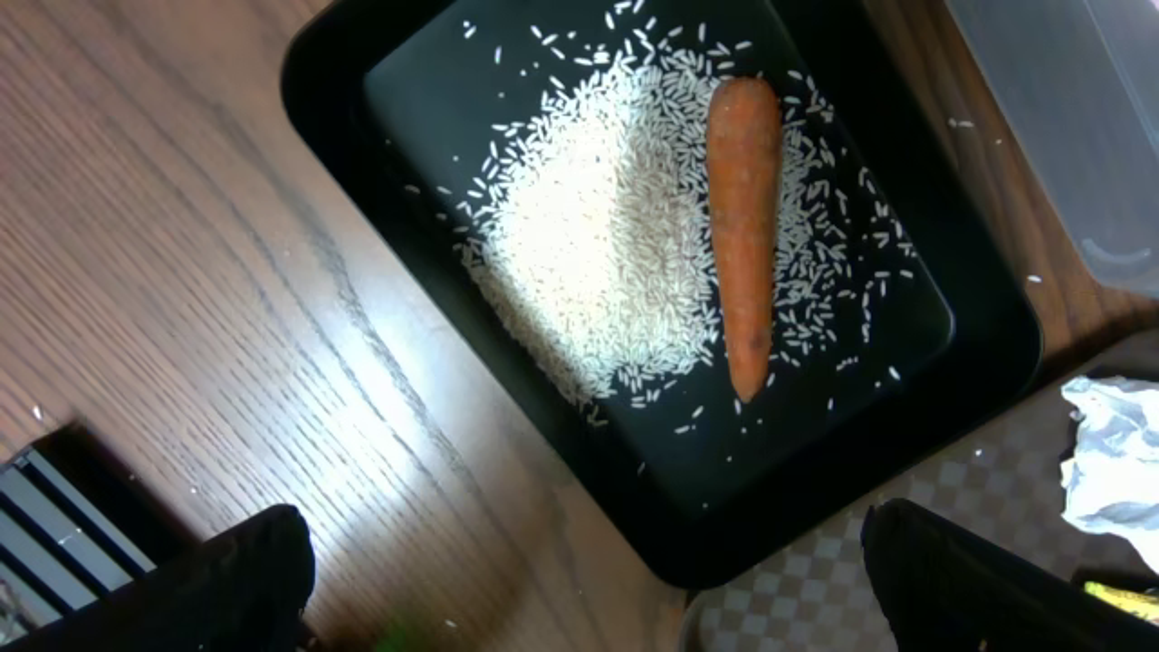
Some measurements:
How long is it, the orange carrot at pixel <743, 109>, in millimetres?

126mm

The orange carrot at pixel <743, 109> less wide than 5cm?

Yes

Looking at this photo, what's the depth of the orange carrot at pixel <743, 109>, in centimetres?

21.6cm

